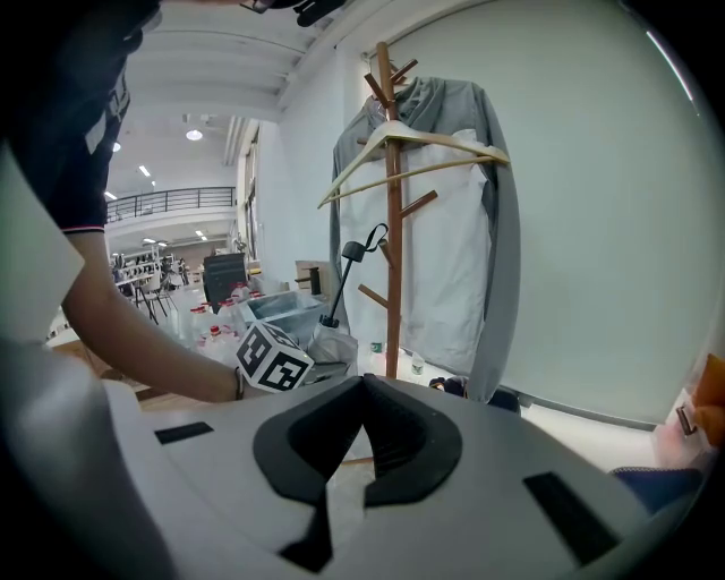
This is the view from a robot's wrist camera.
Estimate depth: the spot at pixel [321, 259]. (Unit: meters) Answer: The depth is 1.078 m.
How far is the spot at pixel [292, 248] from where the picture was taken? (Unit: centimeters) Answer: Approximately 141.8 cm.
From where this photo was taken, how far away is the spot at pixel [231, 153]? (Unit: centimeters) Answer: Approximately 363.0 cm.
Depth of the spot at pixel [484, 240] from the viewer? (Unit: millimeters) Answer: Roughly 279 mm from the viewpoint.
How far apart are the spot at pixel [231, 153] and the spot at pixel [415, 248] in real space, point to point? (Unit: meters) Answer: Around 6.751 m.
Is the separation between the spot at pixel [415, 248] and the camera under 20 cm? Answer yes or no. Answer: no
